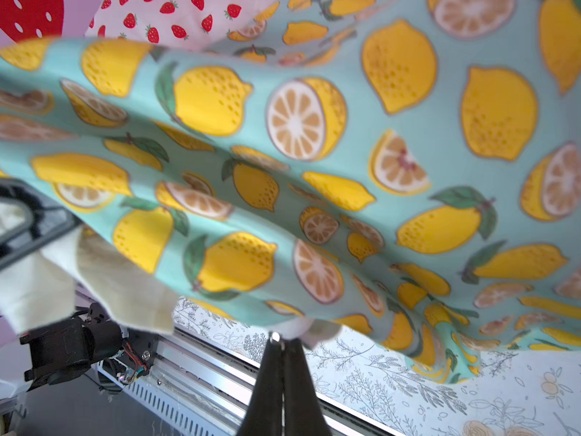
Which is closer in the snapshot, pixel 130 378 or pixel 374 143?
pixel 374 143

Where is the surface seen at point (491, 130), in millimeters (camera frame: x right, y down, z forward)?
(52, -21, 65)

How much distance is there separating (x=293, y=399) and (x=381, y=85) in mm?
78

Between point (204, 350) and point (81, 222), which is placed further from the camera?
point (204, 350)

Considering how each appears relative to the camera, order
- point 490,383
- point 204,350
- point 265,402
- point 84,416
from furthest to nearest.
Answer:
point 84,416 → point 204,350 → point 490,383 → point 265,402

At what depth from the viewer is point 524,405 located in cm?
27.5

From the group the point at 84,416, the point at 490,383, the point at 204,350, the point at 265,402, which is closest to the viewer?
the point at 265,402

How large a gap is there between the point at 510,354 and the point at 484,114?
34.0 cm

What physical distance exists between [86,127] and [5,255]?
46mm

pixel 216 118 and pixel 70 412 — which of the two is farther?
pixel 70 412

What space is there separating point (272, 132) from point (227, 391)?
1.448 feet

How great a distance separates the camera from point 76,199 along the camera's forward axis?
0.218 ft

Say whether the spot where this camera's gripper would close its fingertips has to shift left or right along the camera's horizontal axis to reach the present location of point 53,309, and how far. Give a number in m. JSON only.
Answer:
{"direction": "left", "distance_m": 0.079}

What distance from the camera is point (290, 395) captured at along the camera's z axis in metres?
0.066

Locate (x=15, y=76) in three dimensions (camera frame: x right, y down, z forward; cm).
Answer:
(-8.7, -4.2, 7.4)

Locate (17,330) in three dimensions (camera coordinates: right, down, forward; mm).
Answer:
(-89, 34, 76)

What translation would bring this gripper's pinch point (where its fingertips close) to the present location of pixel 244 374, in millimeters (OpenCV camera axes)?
(-71, 180, 290)

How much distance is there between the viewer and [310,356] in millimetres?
355

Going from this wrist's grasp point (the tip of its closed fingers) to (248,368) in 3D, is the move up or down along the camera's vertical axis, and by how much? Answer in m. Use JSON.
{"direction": "down", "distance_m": 0.172}

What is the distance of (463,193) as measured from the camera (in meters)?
0.071

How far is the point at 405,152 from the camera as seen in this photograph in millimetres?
65

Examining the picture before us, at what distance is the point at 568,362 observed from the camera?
268 mm

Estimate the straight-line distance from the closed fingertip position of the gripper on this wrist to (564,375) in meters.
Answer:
0.353

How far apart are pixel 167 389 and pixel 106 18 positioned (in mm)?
534

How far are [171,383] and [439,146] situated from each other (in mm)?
525

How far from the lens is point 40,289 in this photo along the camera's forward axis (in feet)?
0.258

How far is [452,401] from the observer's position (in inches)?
11.63
